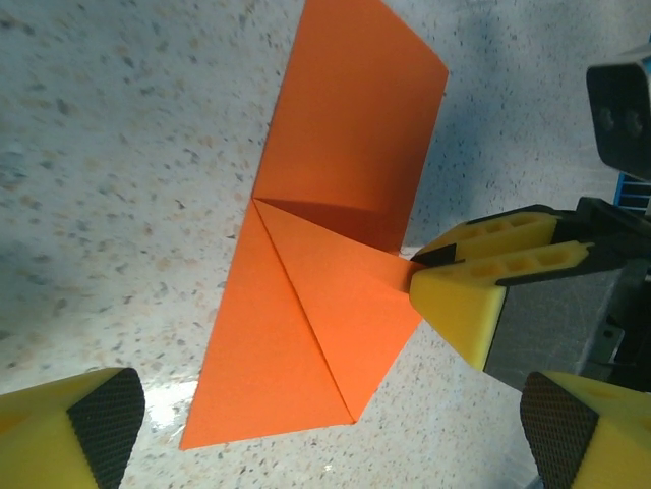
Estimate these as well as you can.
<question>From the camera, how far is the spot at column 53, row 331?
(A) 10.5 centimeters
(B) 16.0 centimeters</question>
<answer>(A) 10.5 centimeters</answer>
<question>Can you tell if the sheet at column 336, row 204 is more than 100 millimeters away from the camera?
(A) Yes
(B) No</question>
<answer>(A) Yes</answer>
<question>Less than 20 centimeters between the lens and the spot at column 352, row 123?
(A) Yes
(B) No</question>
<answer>(A) Yes</answer>
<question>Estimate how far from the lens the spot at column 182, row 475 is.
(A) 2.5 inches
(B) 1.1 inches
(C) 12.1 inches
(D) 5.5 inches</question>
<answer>(D) 5.5 inches</answer>
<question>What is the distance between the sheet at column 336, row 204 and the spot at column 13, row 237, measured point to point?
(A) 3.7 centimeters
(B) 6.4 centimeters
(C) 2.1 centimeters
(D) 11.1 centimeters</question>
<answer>(D) 11.1 centimeters</answer>
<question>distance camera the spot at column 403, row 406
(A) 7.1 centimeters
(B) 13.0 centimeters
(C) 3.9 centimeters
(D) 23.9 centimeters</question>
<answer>(D) 23.9 centimeters</answer>
